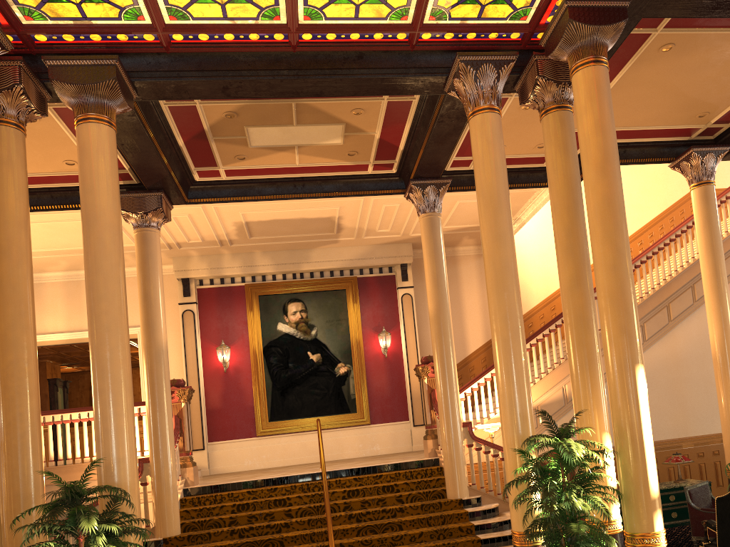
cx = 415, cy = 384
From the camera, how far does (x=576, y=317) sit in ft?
21.5

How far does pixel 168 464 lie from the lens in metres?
8.81

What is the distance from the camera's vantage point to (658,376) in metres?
11.6

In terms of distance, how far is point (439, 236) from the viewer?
971 cm

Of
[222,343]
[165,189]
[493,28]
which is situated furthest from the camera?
[222,343]

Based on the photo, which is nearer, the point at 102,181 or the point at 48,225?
the point at 102,181

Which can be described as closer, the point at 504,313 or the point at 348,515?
the point at 504,313

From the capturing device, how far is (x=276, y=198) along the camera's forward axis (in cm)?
980

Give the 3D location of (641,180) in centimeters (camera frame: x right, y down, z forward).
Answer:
(582, -528, 1607)

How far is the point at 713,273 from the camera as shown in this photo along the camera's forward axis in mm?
9547

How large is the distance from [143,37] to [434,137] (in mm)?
3640

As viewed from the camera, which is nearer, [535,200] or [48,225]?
[48,225]

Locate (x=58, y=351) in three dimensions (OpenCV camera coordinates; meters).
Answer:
(-8.45, -0.77, 14.71)

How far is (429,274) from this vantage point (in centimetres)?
967

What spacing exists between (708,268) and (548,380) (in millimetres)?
3155

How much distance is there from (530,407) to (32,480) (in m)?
4.77

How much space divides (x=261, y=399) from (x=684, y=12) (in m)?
10.5

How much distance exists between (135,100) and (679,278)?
959 cm

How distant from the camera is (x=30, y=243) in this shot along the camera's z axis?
233 inches

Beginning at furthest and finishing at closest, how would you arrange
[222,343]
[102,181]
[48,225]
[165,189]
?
[222,343] → [48,225] → [165,189] → [102,181]

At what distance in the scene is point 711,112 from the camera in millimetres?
9107

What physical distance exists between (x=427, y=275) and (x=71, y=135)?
5.11m

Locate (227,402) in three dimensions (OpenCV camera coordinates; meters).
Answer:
(-4.14, 0.42, 13.74)
